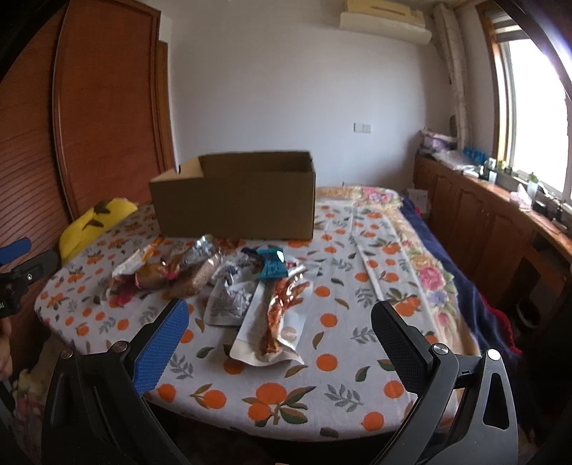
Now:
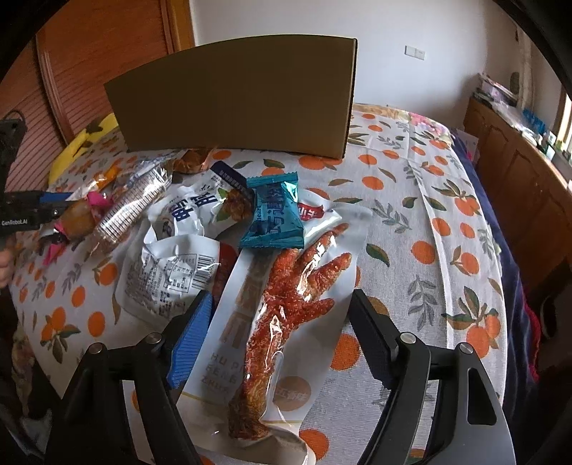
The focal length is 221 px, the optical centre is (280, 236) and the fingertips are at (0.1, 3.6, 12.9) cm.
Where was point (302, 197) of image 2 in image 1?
[286, 258]
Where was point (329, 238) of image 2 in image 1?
[299, 274]
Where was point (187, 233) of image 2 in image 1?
[246, 280]
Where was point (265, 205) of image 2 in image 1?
[269, 261]
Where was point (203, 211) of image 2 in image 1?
[244, 270]
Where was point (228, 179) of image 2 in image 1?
[254, 255]
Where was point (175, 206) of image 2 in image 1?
[229, 269]
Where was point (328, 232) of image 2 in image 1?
[299, 272]
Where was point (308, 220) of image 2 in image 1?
[289, 267]
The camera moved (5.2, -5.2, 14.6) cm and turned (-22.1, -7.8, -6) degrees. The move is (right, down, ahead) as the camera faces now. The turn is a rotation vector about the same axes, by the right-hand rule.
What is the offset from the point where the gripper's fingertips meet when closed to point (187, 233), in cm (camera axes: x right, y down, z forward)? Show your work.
Same point in image 1: (246, 280)
Lens distortion: small
With the camera's turn undone = (246, 280) rotated by (22.1, 7.8, 6) degrees = (277, 192)
Parallax in x = 277 - 187 = 90 px
Pixels from centre = 277 - 280 = -3 px
Depth = (focal length × move right - pixels from centre × move ahead) / parallax = (221 × 5.2 - (-3) × 14.6) / 90 = (1149.2 - (-43.8)) / 90 = 1193 / 90 = 13.3 cm
Right of the camera ≈ -5.9 cm
Down from the camera ≈ -0.2 cm
Offset = (right, down, depth) - fingertips = (-5.9, -0.2, 13.3) - (0.1, 3.6, 12.9) = (-6.0, -3.8, 0.4) cm
Between the fingers? no
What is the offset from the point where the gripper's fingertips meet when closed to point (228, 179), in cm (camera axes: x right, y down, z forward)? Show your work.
Same point in image 1: (254, 255)
Lens distortion: small
With the camera's turn undone = (254, 255) rotated by (22.1, 7.8, 6) degrees = (287, 166)
Parallax in x = 287 - 228 = 59 px
Pixels from centre = 287 - 280 = 7 px
Depth = (focal length × move right - pixels from centre × move ahead) / parallax = (221 × 5.2 - 7 × 14.6) / 59 = (1149.2 - 102.2) / 59 = 1047 / 59 = 17.7 cm
Right of the camera ≈ -4.4 cm
Down from the camera ≈ -4.8 cm
Offset = (right, down, depth) - fingertips = (-4.4, -4.8, 17.7) - (0.1, 3.6, 12.9) = (-4.5, -8.4, 4.8) cm
Between the fingers? no
